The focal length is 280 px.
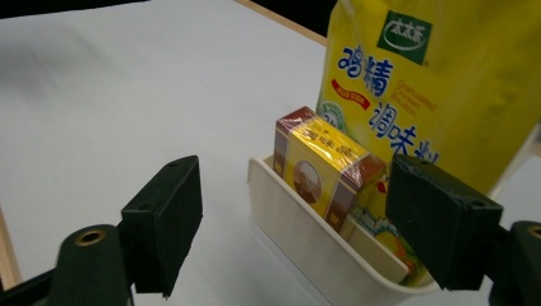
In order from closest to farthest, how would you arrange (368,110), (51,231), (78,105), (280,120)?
(280,120) → (368,110) → (51,231) → (78,105)

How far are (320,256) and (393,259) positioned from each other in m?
0.04

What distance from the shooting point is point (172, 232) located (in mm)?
73

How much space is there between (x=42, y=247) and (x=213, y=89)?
0.26 metres

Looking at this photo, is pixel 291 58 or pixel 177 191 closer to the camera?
pixel 177 191

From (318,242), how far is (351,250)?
2.8 centimetres

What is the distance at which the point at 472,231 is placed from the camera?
0.07 meters

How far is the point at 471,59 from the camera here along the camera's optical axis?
109 mm

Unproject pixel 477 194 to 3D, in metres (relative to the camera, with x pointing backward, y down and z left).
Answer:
(-0.071, 0.011, -0.054)

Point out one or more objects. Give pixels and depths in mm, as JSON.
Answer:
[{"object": "small yellow box", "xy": [326, 170], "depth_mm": 142}]

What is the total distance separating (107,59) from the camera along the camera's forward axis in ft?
1.39

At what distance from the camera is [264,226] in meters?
0.23

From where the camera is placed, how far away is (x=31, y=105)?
0.33 m

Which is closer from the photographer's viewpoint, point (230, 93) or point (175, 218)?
point (175, 218)

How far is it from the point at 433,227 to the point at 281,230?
0.14 meters

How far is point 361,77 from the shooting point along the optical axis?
18.0 centimetres

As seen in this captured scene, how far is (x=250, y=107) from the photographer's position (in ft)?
1.23

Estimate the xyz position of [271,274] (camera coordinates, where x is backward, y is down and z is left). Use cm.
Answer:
(-22.2, 9.8, -0.1)
